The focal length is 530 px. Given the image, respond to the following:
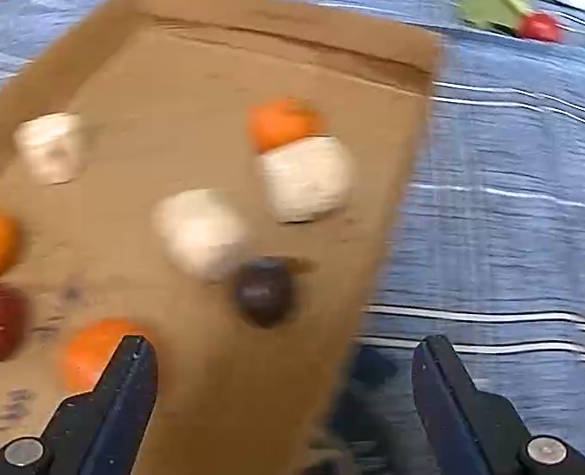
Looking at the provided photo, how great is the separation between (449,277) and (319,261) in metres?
0.06

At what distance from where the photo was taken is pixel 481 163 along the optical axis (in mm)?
260

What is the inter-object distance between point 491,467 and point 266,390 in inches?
4.79

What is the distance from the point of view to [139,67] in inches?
12.11

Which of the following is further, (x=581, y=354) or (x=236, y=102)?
(x=236, y=102)

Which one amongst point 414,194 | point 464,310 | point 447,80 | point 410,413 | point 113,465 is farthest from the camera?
point 447,80

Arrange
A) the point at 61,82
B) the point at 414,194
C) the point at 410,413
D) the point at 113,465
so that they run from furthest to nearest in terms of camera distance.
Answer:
the point at 61,82 > the point at 414,194 > the point at 410,413 > the point at 113,465

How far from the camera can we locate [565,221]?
0.24 metres

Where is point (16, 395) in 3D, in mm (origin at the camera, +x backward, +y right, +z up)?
(-180, -106, -63)

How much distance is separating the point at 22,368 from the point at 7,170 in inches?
4.74

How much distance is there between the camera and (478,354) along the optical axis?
198 mm

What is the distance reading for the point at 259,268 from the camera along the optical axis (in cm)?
19.8

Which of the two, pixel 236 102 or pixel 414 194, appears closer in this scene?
pixel 414 194

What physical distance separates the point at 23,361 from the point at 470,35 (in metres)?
0.31

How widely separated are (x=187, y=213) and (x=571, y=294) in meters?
0.17

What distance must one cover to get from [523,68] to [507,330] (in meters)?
0.20

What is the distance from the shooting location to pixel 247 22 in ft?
0.98

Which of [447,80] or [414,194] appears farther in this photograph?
[447,80]

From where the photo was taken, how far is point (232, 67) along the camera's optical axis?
30.6 centimetres

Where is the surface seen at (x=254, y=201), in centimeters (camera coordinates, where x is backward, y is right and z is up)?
(-24.1, -1.7, 1.6)

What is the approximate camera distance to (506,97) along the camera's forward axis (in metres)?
0.29

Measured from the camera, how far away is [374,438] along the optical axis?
0.587 feet

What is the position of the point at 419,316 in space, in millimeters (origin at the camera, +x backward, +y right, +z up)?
(-209, 51, -32)
